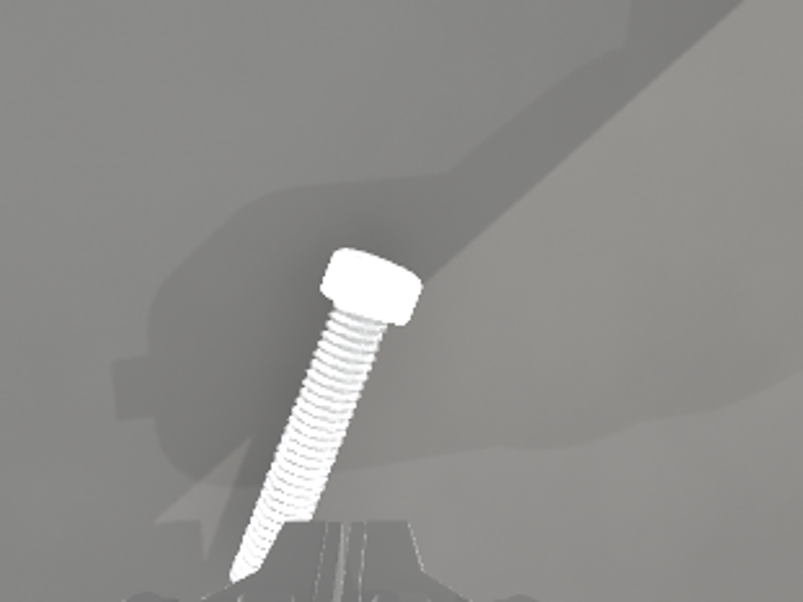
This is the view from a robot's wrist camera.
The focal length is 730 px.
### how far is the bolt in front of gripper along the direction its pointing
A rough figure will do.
~3 cm

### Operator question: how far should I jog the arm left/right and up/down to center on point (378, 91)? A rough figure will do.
Right: 0 cm / up: 7 cm

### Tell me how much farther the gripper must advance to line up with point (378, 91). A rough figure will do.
~5 cm

